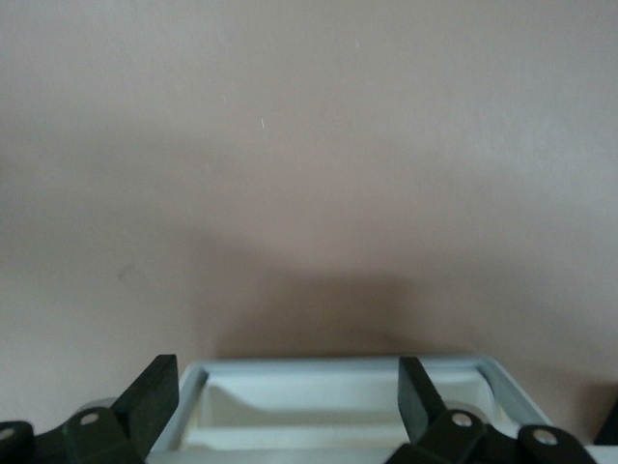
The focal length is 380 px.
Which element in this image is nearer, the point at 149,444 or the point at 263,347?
the point at 149,444

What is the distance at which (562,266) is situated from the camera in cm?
33.0

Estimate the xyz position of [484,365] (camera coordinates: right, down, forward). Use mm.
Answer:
(157, 118, 340)

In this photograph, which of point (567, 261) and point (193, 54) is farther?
point (567, 261)

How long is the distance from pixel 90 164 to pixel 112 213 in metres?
0.044

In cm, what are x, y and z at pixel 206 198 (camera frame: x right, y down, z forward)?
(-9.1, -3.2, 32.0)

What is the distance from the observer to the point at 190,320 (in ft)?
1.148

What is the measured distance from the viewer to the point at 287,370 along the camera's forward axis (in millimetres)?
342

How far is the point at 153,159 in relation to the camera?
31.3cm

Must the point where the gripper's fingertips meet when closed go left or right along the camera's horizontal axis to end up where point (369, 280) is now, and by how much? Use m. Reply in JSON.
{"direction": "right", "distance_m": 0.062}

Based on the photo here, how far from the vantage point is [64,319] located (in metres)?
0.353

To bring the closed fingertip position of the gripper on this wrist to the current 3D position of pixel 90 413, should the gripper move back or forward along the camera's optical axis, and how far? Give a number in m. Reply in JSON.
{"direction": "back", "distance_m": 0.060}

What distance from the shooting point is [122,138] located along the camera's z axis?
30.9cm

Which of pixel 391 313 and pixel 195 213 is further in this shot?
pixel 391 313

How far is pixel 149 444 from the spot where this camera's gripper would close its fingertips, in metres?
0.061

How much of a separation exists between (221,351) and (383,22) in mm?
315

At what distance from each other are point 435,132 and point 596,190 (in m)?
0.146

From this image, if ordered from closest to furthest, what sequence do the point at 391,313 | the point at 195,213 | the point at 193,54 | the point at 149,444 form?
the point at 149,444 < the point at 193,54 < the point at 195,213 < the point at 391,313

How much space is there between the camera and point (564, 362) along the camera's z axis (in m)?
0.355

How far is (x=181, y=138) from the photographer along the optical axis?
12.12 inches

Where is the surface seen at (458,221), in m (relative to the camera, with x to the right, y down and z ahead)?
(0.126, -0.012, 0.321)

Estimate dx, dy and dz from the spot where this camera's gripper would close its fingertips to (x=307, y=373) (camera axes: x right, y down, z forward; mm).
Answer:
(6, 63, 176)

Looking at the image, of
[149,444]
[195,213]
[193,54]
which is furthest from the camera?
[195,213]

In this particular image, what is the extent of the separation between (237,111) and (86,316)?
23.9 cm

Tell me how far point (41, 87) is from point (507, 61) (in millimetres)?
371

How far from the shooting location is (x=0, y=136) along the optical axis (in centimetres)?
31.1

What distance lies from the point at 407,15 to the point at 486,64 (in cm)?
7.2
